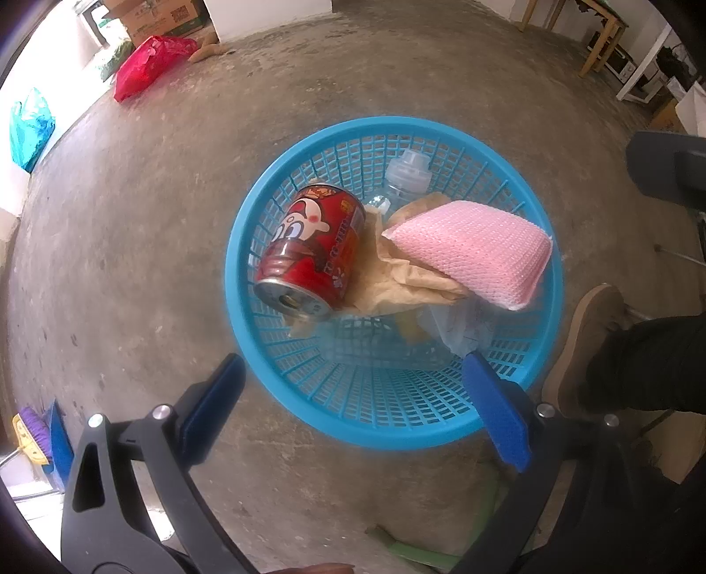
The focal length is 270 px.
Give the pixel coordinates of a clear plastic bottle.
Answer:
(407, 170)

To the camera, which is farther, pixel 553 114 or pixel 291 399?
pixel 553 114

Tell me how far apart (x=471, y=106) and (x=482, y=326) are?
1.710 ft

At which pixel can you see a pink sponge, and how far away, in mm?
[477,251], 146 mm

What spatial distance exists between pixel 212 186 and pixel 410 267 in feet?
1.39

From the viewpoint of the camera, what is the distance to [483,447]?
0.33 m

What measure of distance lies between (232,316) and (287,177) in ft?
0.37

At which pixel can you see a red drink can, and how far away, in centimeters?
[311, 254], 16.5 centimeters

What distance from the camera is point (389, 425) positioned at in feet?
0.51

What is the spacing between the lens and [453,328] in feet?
0.61

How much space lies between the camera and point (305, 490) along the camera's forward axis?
1.030 ft

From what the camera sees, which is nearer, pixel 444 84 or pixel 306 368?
pixel 306 368

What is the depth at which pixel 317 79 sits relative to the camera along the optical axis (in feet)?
1.61

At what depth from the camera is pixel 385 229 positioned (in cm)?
20.7

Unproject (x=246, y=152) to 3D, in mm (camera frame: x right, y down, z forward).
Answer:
(-206, -241, 442)

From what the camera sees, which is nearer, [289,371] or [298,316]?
[289,371]

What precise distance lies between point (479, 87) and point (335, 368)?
2.249 feet

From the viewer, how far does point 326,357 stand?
252 mm

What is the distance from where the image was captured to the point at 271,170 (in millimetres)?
187

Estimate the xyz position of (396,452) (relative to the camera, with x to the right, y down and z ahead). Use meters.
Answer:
(0.058, 0.243, 0.328)

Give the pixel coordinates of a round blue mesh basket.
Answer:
(379, 424)
